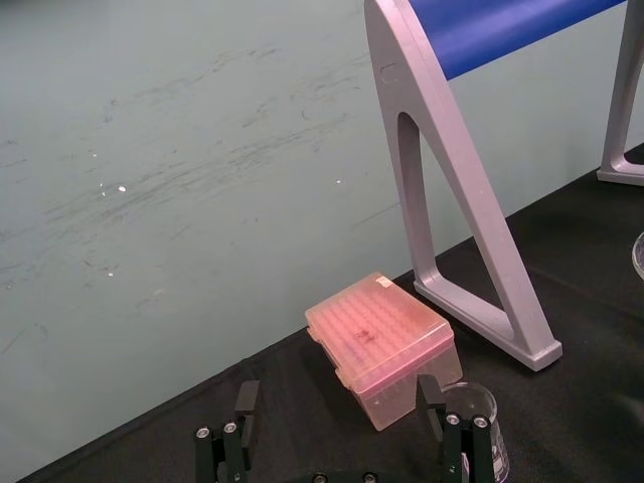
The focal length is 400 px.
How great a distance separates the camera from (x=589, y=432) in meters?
0.22

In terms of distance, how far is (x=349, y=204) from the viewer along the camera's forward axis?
725mm

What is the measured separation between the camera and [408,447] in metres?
0.26

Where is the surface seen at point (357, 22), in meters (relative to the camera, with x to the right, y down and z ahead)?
(0.052, -0.353, 0.638)

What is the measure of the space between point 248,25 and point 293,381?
1.685 ft

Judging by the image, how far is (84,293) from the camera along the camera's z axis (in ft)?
2.09

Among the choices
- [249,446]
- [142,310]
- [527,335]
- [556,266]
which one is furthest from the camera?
[142,310]

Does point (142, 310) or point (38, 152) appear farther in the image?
point (142, 310)

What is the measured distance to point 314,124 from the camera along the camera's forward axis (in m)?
0.67

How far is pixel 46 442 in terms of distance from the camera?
69.6cm

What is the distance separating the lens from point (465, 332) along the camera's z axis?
1.080 ft

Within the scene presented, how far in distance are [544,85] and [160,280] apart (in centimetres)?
79.7

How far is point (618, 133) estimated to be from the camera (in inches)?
15.21

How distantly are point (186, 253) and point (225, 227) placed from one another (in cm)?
7.7

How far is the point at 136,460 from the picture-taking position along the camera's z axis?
35.3 cm

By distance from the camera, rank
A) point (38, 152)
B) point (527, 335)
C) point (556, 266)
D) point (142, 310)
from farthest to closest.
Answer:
point (142, 310)
point (38, 152)
point (556, 266)
point (527, 335)

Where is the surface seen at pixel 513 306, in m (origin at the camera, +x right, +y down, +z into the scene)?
(0.121, 0.042, 0.255)

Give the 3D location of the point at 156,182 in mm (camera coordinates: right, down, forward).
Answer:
(-262, -92, 618)

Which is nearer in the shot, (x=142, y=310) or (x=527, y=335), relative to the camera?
(x=527, y=335)

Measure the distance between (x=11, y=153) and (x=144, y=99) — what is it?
196mm

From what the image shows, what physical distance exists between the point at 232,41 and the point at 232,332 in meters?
0.49

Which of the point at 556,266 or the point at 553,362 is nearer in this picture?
the point at 553,362

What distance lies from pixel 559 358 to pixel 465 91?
586 mm
